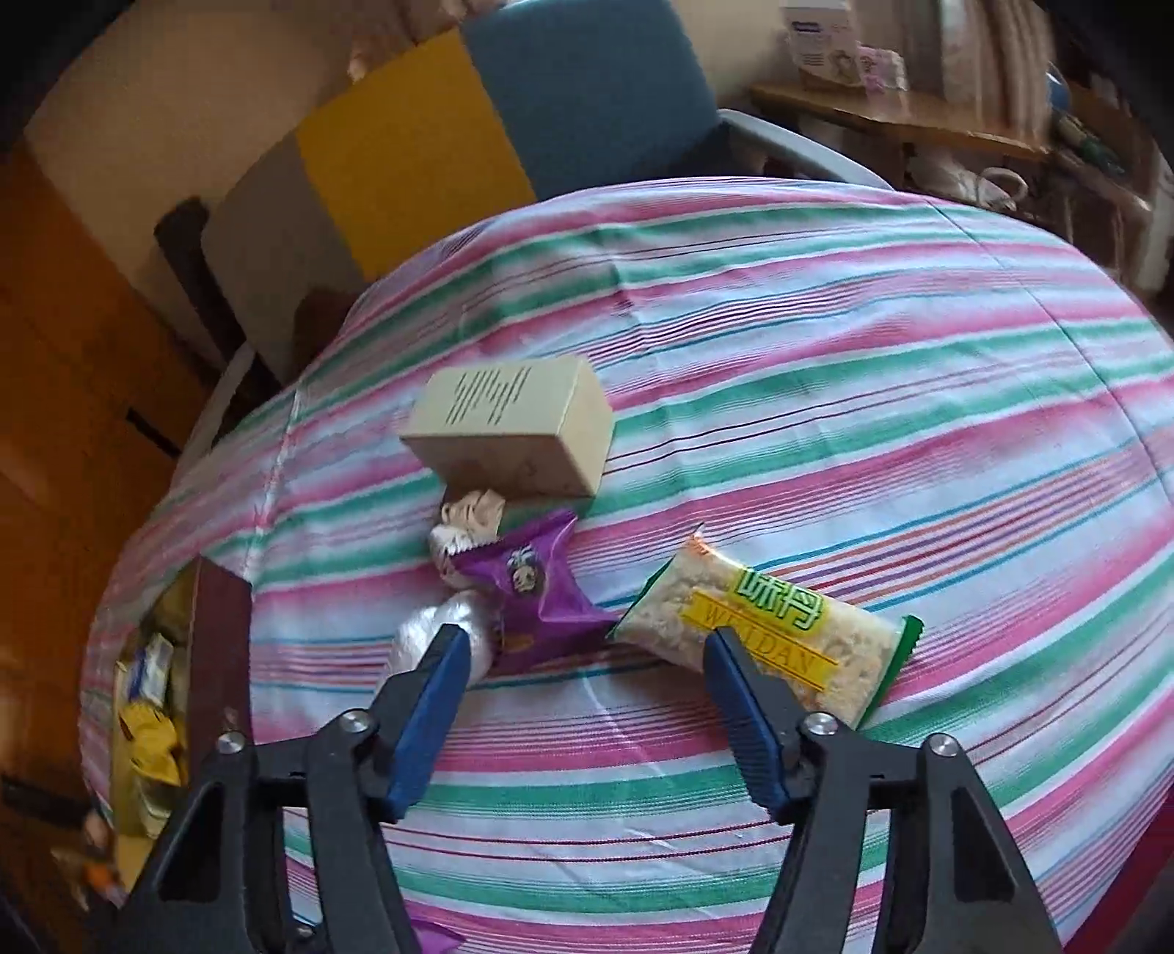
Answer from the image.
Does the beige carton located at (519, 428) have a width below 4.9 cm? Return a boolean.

False

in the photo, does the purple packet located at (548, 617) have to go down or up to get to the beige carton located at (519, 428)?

up

